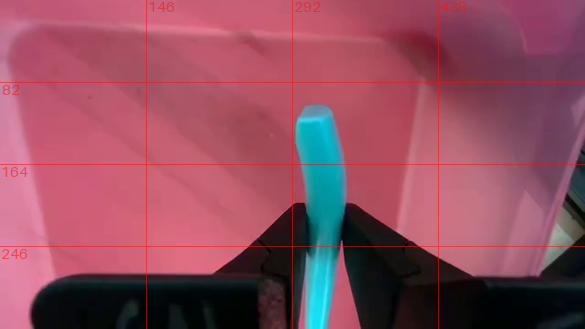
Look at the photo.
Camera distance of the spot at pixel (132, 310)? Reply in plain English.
3.5 centimeters or so.
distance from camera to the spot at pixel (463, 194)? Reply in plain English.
Roughly 14.7 centimeters from the viewpoint.
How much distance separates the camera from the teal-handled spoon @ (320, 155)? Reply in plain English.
Its depth is about 9.7 centimeters.
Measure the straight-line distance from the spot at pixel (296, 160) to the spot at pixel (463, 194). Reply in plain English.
Roughly 8.6 centimeters in a straight line.
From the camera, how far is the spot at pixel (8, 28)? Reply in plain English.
Estimated at 11.0 centimeters.
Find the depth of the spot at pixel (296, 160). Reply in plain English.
Roughly 13.6 centimeters from the viewpoint.
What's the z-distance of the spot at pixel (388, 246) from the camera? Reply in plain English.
7.2 centimeters, roughly.
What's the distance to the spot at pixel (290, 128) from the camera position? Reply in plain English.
It's 13.1 centimeters away.
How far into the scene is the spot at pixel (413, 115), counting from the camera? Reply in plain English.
I'd say 13.4 centimeters.
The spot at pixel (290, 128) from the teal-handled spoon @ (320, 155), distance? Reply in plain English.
Looks like 3.9 centimeters.
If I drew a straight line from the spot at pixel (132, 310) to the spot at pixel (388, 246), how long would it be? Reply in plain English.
Just about 5.6 centimeters.
